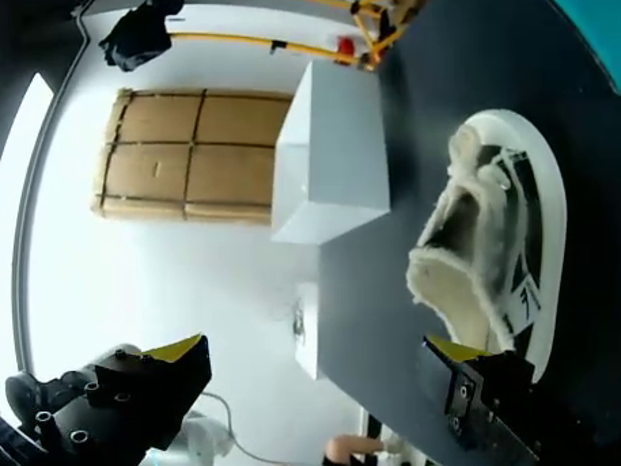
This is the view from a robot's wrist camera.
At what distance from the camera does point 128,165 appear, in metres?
approximately 1.382 m
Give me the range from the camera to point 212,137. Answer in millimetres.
approximately 1508 mm
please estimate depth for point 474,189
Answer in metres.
approximately 0.179 m
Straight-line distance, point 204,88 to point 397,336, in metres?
approximately 1.772 m
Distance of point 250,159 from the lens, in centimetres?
approximately 153.1 cm
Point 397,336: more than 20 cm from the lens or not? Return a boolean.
true
